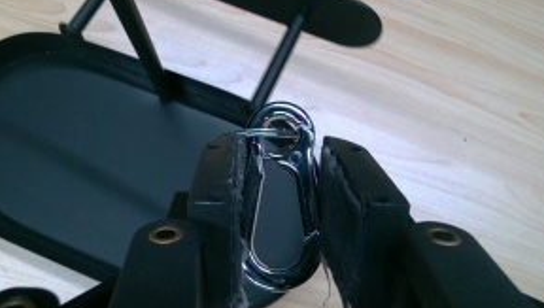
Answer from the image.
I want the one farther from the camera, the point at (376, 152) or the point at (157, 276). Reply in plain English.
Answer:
That would be the point at (376, 152).
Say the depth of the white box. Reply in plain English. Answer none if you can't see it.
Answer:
none
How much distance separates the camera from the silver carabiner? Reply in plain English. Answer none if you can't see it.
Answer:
Estimated at 30.3 centimetres.
